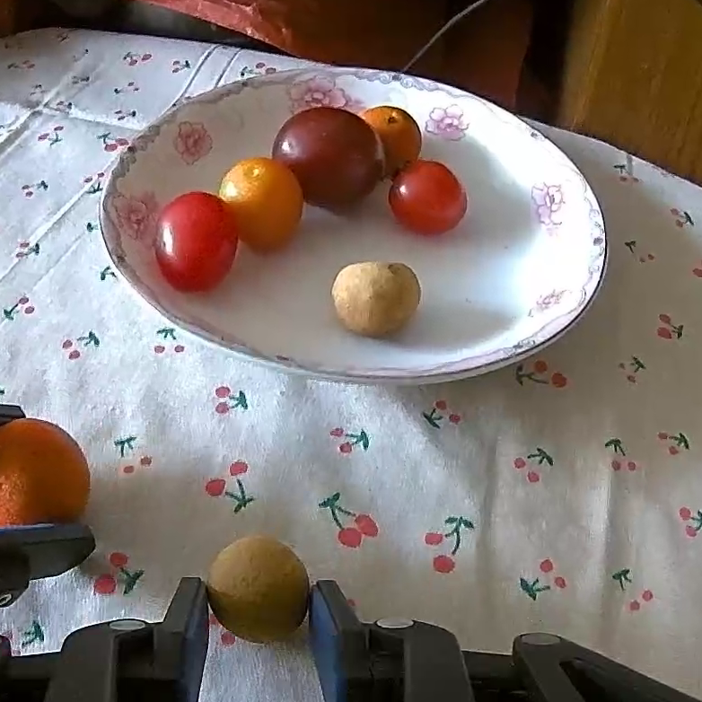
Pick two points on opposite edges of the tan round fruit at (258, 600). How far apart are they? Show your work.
Actual span ~ 2.4 cm
Opposite edges: (258, 536), (258, 642)
Apparent span = 642 - 536 = 106 px
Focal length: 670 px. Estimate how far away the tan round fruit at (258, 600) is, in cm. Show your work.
Depth = focal length * actual span / apparent span = 670 * 2.4 / 106 = 15.2 cm
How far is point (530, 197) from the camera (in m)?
0.241
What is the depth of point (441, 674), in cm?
8.3
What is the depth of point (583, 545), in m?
0.179
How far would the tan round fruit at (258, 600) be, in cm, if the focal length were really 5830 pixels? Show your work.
Depth = focal length * actual span / apparent span = 5830 * 2.4 / 106 = 132.0 cm
